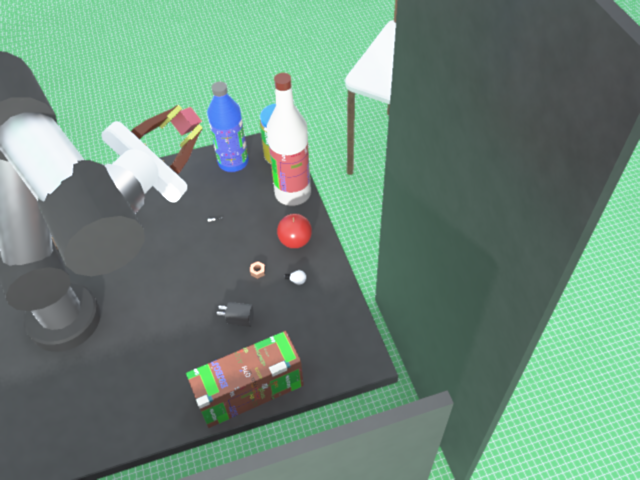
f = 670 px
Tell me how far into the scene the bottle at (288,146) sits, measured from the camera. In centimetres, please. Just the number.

123.9

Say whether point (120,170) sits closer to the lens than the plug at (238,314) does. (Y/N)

Y

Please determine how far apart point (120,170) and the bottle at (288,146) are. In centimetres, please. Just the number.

44.2

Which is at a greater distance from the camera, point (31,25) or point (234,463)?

point (31,25)

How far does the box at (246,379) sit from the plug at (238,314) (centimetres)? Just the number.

16.5

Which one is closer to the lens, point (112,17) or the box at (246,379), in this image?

box at (246,379)

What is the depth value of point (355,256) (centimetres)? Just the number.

241.0

